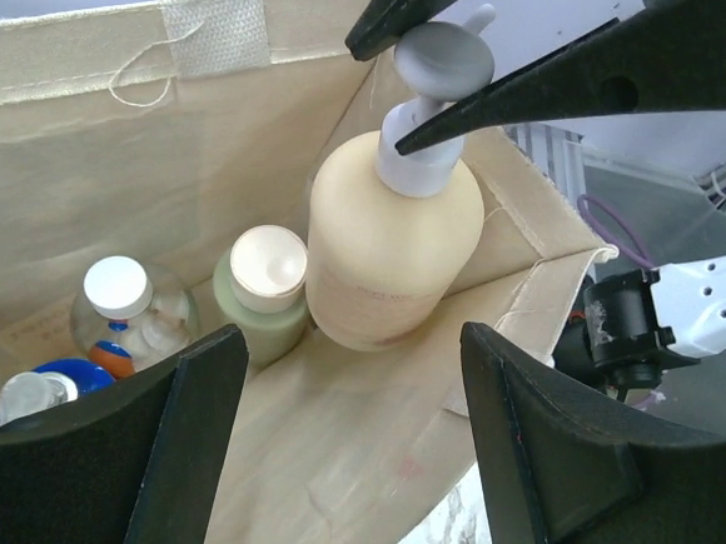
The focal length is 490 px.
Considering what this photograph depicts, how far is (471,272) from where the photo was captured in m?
0.254

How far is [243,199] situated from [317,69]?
0.121 m

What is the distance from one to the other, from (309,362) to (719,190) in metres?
0.612

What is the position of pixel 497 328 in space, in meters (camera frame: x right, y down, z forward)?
(0.061, 0.025, 0.219)

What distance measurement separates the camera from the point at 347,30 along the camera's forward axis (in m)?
0.209

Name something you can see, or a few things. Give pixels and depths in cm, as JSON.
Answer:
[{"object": "white cap", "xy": [128, 309], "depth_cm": 26.1}, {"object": "large beige canvas bag", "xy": [122, 154], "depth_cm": 22.7}, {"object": "cream cap", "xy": [265, 284], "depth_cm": 29.2}, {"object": "beige pump bottle", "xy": [391, 248], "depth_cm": 19.3}]

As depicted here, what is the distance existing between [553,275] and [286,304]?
162 millimetres

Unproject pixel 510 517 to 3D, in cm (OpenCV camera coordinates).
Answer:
(2.9, 4.9, 9.7)

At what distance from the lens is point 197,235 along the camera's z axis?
336 mm

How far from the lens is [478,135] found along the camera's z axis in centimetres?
21.1

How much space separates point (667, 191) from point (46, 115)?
68.2cm

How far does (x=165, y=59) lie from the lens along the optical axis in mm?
183

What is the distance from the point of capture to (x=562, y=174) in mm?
598

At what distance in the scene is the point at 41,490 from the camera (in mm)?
59

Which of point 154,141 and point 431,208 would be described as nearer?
point 431,208

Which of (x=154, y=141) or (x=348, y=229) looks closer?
(x=348, y=229)

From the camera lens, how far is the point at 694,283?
13.23 inches

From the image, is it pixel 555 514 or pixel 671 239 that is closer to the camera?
pixel 555 514
